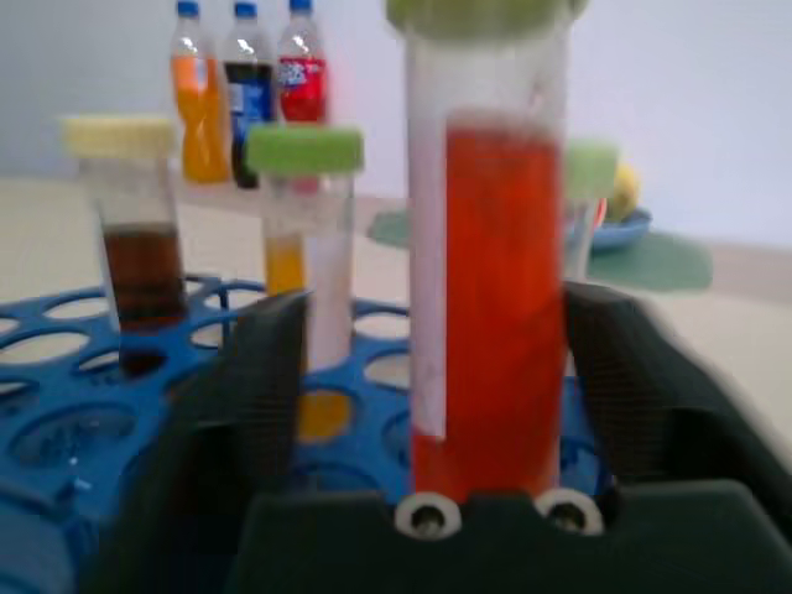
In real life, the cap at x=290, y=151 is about 3 cm long.
